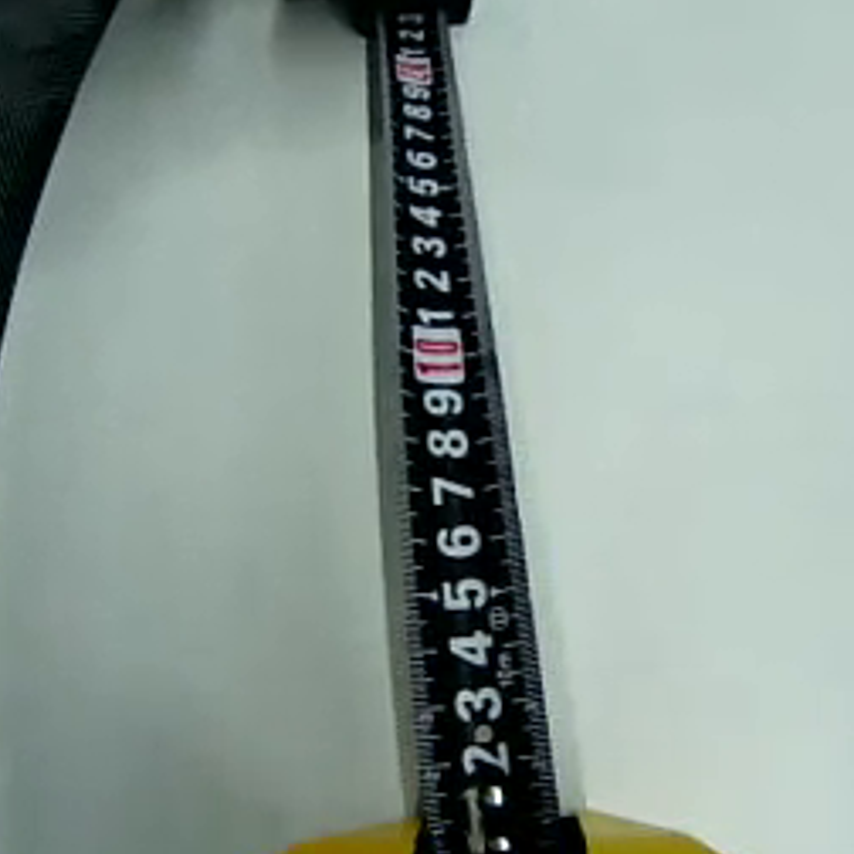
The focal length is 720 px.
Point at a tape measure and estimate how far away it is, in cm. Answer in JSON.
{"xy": [486, 767], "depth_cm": 11.7}
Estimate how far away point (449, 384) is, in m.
0.143
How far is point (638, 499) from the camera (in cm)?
14.6
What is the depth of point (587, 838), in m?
0.096
